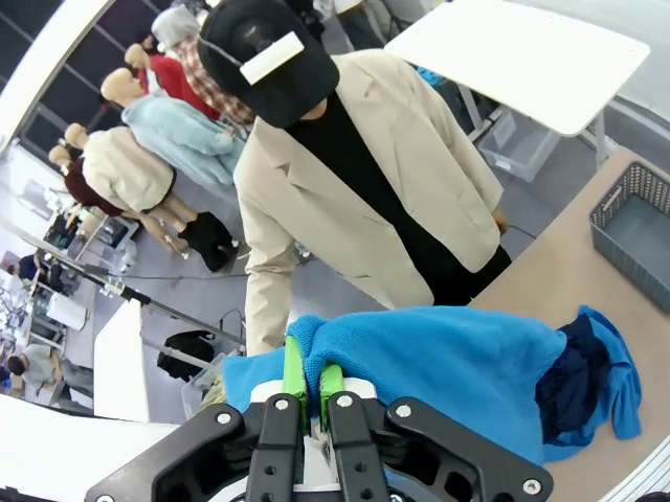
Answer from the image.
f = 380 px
[request] Could you estimate how far the surface at x=158, y=143 is from the camera, in feet?
[reply] Approximately 5.3 ft.
[request] Find how much deeper the surface at x=19, y=296 is than the surface at x=114, y=93 in this image. Measure in feet.
[reply] Approximately 10.3 ft.
[request] Can you tell how far the surface at x=110, y=233 is from the camera, in feet?
[reply] Approximately 15.5 ft.
